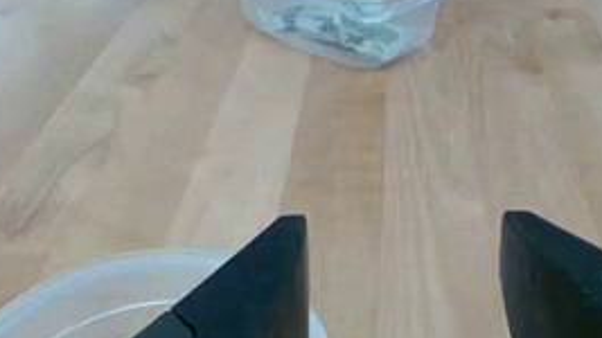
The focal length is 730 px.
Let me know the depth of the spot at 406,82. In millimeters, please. 426 mm
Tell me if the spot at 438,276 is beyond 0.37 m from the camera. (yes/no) no
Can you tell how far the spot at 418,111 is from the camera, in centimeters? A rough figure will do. 40 cm
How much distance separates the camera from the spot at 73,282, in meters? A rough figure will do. 0.25 m
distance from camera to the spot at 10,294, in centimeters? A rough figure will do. 30 cm
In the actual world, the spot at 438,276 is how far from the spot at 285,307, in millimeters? 220 mm
